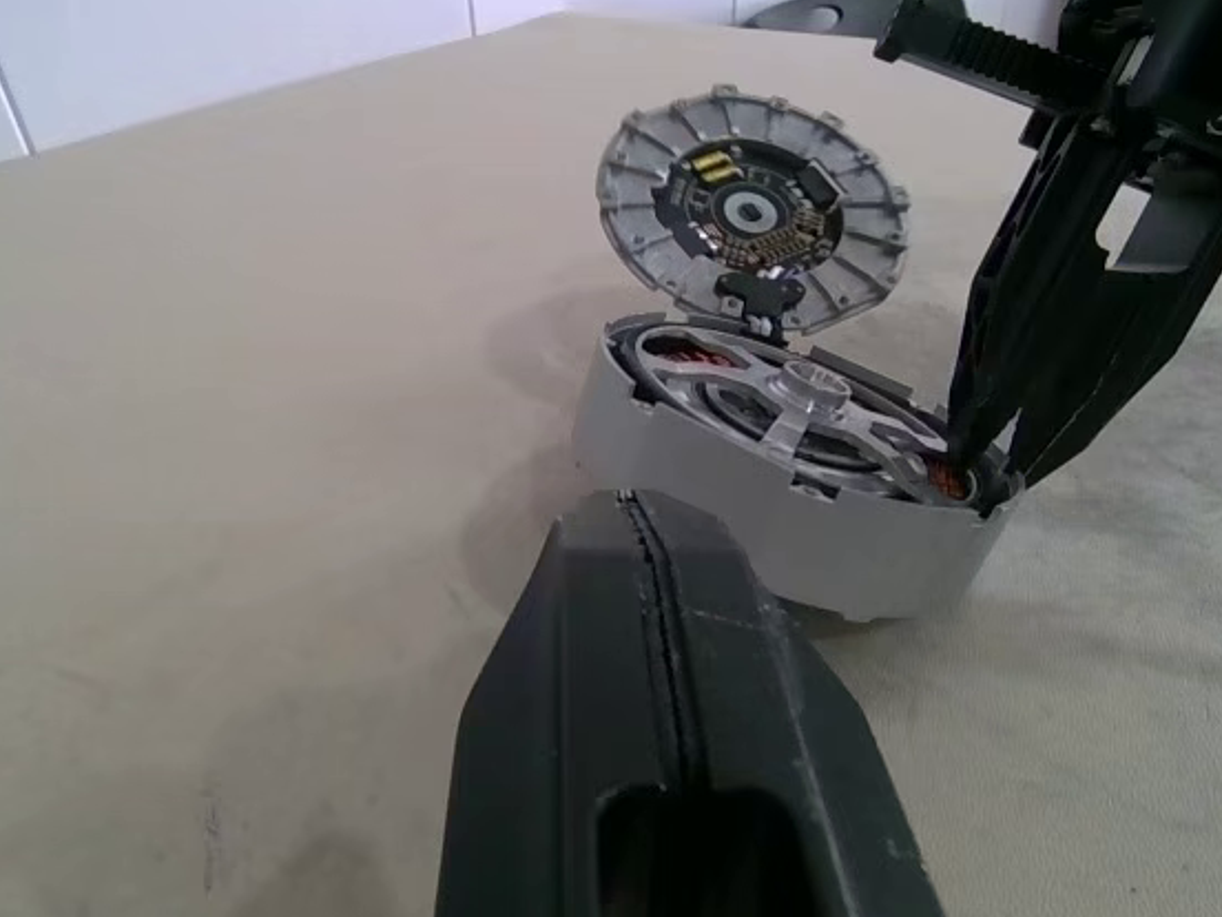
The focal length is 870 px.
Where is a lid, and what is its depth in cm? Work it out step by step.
Position in the image: (744, 209)
Endpoints: (600, 163), (902, 258)
Span in the image = √((902 - 600)² + (258 - 163)²) = 317 px
Actual span ≈ 7.8 cm
Depth = focal length × actual span / span in the image = 870 × 7.8 / 317 = 21.4 cm
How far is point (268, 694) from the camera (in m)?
0.180
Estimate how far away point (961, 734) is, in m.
0.161
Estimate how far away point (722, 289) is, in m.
0.218
